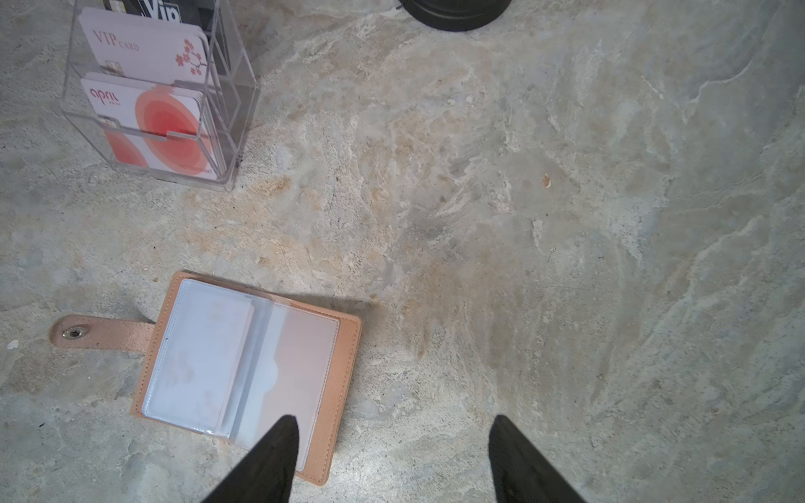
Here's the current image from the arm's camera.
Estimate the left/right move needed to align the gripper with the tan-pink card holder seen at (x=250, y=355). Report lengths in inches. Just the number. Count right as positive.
-4
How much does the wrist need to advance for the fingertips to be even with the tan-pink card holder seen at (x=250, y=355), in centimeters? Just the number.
10
